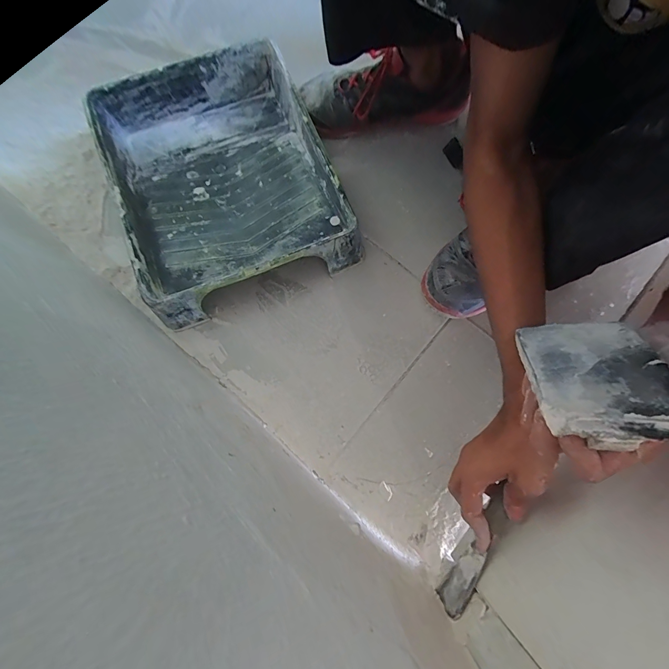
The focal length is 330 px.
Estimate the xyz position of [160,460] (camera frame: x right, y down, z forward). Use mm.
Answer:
(-101, 73, 190)

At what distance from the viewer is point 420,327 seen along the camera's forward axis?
46.4cm

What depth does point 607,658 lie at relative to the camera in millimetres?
194

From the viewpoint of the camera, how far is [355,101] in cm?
47.6

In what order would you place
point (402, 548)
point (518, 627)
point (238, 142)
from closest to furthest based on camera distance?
point (518, 627)
point (402, 548)
point (238, 142)

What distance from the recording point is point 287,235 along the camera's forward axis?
0.445m

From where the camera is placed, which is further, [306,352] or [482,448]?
[306,352]

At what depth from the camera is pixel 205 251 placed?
440 millimetres

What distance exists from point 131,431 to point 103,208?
0.456 metres

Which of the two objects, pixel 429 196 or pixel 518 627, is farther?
pixel 429 196

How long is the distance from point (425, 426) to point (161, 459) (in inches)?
13.24

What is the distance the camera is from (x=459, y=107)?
0.503 m

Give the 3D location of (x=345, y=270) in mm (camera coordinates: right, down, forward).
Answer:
(16, -93, 480)

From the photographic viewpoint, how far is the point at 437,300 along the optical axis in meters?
0.434

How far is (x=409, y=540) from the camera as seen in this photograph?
1.338 ft

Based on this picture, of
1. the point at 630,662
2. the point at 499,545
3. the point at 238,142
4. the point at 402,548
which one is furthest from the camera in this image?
the point at 238,142

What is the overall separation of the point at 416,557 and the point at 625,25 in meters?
0.530

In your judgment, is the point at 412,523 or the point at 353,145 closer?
the point at 412,523

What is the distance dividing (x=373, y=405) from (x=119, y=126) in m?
0.572

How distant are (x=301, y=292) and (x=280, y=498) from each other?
0.911ft

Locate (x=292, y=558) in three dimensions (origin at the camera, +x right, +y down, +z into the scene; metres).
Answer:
(-0.028, 0.146, 0.214)

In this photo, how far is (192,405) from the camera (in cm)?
31.2

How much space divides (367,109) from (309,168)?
11.7cm
